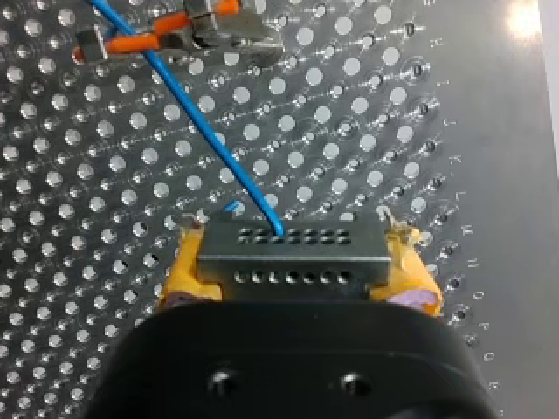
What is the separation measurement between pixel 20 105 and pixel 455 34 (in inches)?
9.43

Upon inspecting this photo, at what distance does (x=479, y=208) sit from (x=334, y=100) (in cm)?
9.9

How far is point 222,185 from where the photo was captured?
0.30 metres

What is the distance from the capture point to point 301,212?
0.30 m

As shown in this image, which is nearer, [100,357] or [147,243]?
[147,243]

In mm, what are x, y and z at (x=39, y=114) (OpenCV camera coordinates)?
(-136, -54, 301)

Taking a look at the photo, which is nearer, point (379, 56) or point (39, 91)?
point (379, 56)

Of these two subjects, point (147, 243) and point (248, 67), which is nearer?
point (248, 67)

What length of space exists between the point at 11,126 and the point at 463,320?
0.28 m

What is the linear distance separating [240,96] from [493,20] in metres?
0.13

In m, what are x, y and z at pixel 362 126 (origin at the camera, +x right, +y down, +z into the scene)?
(0.045, -0.045, 0.280)

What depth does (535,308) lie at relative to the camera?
0.973 feet

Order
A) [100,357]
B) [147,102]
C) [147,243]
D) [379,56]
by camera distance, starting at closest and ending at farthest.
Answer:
[379,56]
[147,102]
[147,243]
[100,357]

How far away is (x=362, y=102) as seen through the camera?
0.28 m

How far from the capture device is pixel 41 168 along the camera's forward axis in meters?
0.31

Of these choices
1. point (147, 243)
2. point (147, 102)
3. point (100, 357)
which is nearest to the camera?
point (147, 102)

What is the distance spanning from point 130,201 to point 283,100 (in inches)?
4.28

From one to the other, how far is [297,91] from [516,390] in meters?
0.22

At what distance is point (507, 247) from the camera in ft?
0.95

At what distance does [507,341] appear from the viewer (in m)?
0.30

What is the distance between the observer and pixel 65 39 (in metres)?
0.29

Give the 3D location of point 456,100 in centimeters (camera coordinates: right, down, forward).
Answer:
(9.2, -5.7, 27.0)

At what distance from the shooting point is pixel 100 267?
325 millimetres
